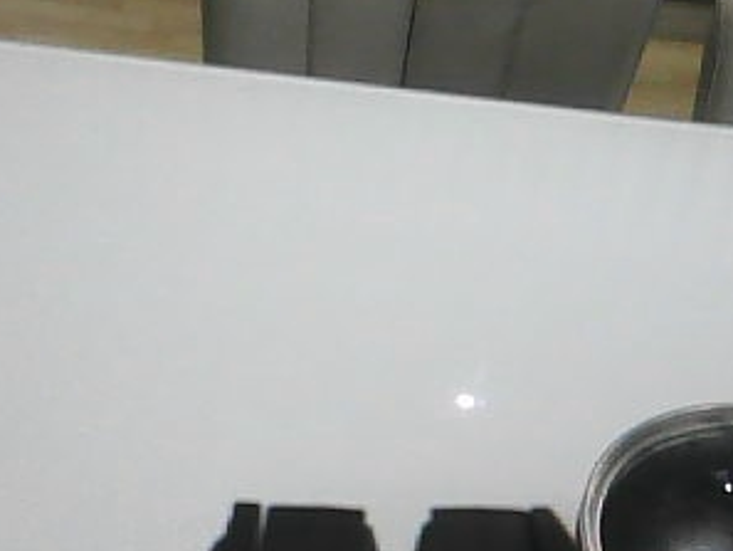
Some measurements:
1. Depth reading at the spot at pixel (692, 495)? Give it in cm. Round it.
43 centimeters
2. Range to the spot at pixel (11, 332)? Give it in cm. Round it.
59 centimeters
3. Does the spot at pixel (297, 542) or the spot at pixel (637, 468) sit farther from the camera?
the spot at pixel (637, 468)
4. From the camera's point of view, is the spot at pixel (67, 275) or the spot at pixel (447, 453) farther away?
the spot at pixel (67, 275)
